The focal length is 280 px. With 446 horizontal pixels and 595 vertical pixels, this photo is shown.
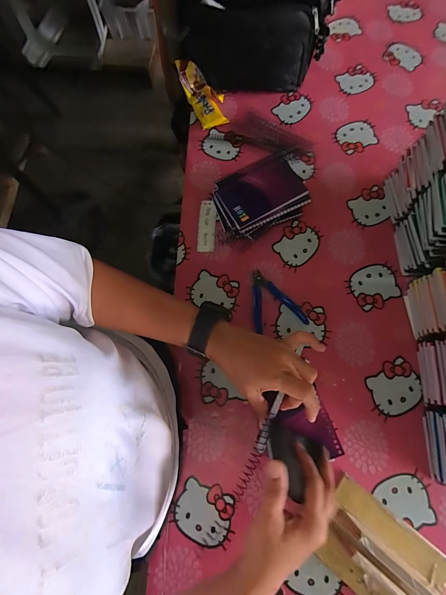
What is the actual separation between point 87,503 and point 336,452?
299 mm

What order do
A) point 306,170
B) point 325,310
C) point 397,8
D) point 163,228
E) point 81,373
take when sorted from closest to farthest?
point 81,373 < point 325,310 < point 306,170 < point 397,8 < point 163,228

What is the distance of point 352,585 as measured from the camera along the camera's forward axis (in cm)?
35.5

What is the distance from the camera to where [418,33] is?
0.650 m

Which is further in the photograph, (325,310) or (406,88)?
(406,88)

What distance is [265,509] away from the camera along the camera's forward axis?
0.870 ft

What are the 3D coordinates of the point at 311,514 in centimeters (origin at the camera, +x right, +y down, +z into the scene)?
(8.5, 20.9, 27.1)

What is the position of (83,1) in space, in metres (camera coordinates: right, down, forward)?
(-0.709, -1.509, 1.433)

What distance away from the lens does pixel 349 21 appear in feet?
2.172

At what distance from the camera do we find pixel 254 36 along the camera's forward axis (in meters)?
0.514

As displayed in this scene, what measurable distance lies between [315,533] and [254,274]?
0.347 meters

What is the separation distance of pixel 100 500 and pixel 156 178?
1567 millimetres

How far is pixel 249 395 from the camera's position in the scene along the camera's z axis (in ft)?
1.046

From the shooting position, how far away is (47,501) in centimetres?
17.3

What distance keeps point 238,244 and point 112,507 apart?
40.0 centimetres

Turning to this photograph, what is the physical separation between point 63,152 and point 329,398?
5.834ft

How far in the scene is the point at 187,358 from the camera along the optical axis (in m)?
0.453

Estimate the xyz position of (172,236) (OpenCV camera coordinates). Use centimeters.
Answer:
(-20.7, -25.3, 115.9)

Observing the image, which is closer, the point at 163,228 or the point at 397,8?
the point at 397,8

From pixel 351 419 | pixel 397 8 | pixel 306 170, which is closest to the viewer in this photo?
pixel 351 419

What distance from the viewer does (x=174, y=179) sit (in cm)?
148.7

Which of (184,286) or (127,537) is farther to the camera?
(184,286)

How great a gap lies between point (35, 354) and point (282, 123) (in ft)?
2.007
